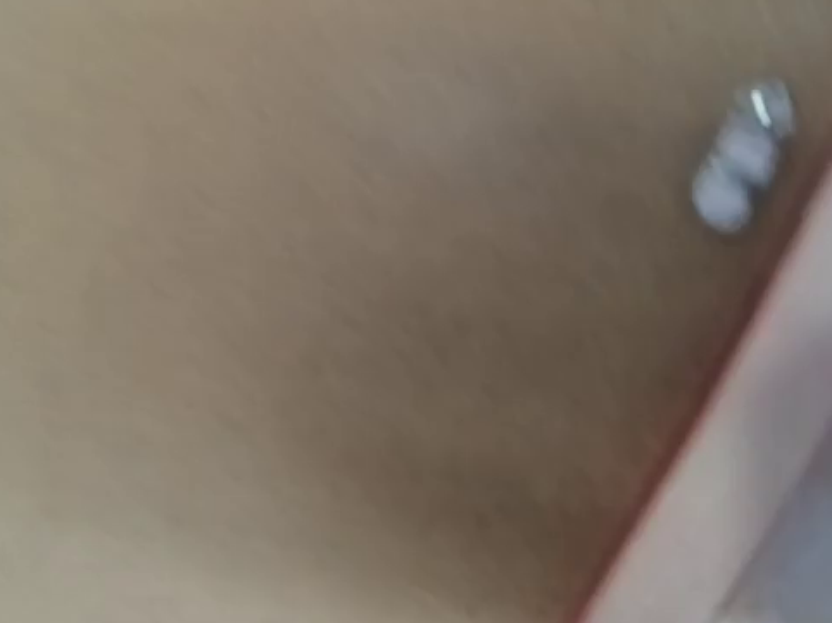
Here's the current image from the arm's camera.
The clip — how wide is it in reality, in cm?
1.0 centimetres.
So how far away from us is the clip in this picture, in cm?
12.0 centimetres.
please estimate depth for the rail
Report lengths in cm.
11.8 centimetres.
